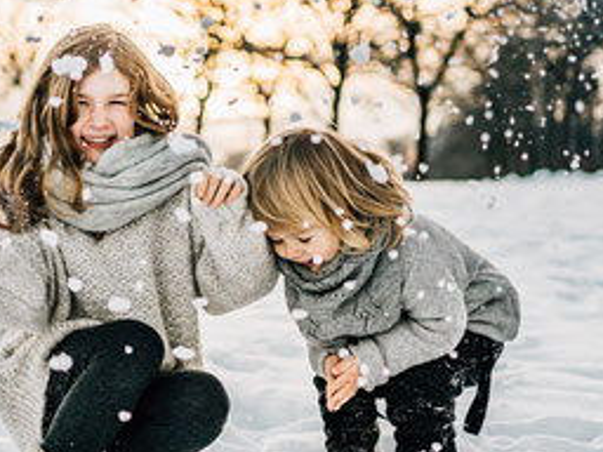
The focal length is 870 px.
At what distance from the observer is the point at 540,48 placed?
25505 millimetres

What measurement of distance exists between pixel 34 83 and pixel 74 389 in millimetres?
855

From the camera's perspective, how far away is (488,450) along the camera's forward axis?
3099mm

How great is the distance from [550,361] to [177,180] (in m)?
2.57

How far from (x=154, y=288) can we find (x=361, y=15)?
46.8 feet

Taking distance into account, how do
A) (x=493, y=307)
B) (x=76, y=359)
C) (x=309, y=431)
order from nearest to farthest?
1. (x=76, y=359)
2. (x=493, y=307)
3. (x=309, y=431)

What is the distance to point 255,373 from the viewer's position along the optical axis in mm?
4050

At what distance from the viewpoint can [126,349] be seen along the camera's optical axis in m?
2.12

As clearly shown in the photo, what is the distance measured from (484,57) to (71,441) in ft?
74.9

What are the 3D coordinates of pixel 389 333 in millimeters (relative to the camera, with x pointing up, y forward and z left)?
(-286, 2351, -235)

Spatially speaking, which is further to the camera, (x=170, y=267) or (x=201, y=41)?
(x=201, y=41)

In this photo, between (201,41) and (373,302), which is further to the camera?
(201,41)

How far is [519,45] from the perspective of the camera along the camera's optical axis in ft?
78.9

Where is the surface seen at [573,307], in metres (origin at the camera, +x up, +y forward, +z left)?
(-0.50, 5.49, -1.69)

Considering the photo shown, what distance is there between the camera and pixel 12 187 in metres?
2.29

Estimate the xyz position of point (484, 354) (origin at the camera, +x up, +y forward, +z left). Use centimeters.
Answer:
(-39, 269, -56)

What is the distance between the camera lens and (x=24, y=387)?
7.52 feet

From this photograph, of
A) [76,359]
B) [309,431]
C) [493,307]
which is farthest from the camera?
[309,431]

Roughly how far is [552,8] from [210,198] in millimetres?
19897

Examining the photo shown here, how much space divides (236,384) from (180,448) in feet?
5.16

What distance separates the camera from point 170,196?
234 cm

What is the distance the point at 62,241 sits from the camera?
2335mm
